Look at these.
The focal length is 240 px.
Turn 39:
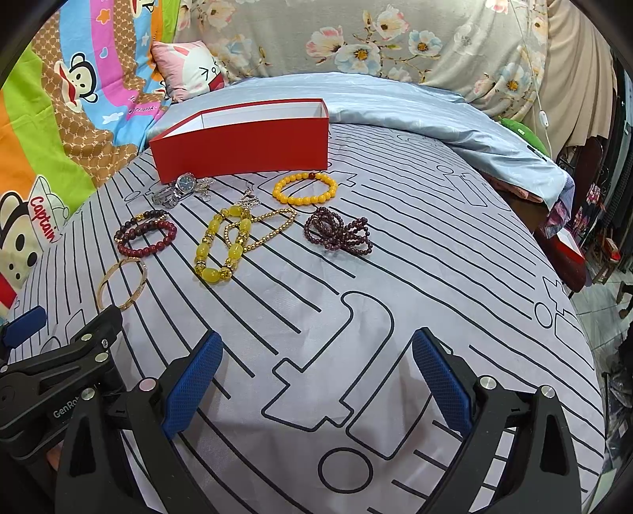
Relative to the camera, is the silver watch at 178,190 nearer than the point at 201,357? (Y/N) N.
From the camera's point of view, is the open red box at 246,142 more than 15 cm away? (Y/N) Y.
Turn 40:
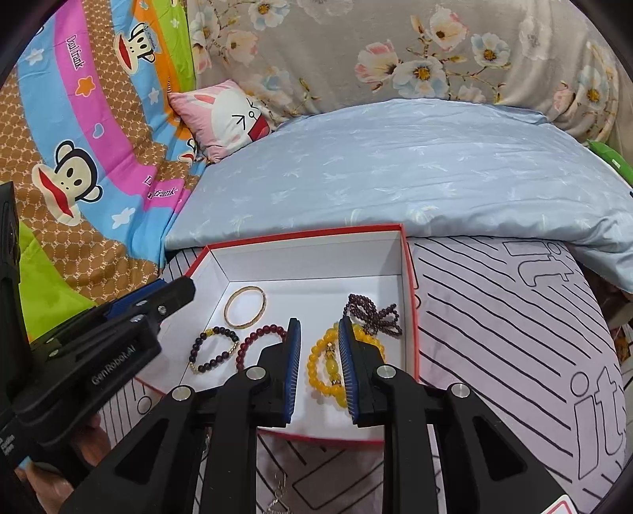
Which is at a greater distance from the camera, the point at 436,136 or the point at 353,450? The point at 436,136.
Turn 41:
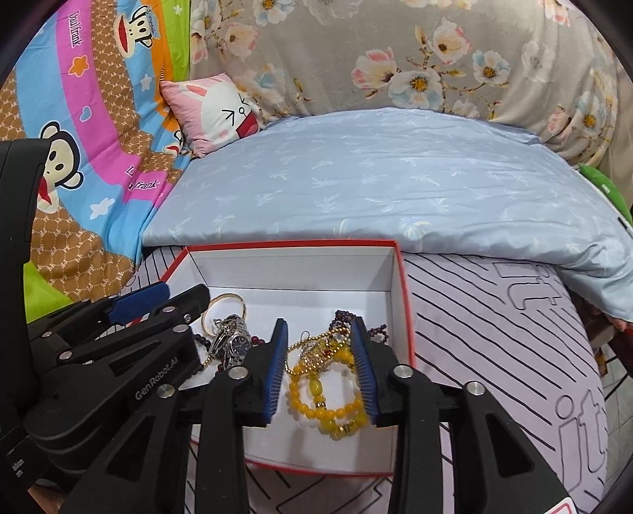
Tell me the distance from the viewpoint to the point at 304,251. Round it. About 23 cm.
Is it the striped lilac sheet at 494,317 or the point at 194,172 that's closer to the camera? The striped lilac sheet at 494,317.
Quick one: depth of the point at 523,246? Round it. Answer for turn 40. About 23 cm.
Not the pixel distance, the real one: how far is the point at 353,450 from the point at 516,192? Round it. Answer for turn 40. About 38 cm.
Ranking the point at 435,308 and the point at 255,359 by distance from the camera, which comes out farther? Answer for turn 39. The point at 435,308.
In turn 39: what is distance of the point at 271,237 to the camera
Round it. About 20 cm.
